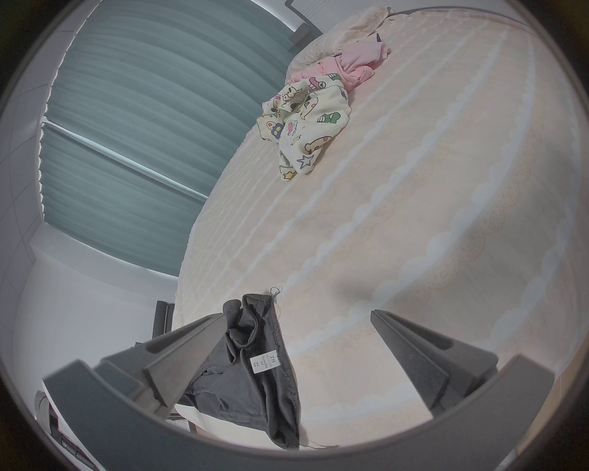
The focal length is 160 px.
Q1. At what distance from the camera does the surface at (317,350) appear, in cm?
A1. The surface at (317,350) sits about 13.8 centimeters away.

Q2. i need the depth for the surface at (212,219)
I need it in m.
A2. Estimated at 0.719 meters.

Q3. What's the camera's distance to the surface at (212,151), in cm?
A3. It's roughly 130.8 centimeters from the lens.

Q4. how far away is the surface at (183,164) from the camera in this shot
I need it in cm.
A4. Maybe 127.5 centimeters.

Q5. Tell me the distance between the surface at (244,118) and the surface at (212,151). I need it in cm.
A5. 43.1 centimeters or so.

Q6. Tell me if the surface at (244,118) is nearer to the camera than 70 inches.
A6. Yes

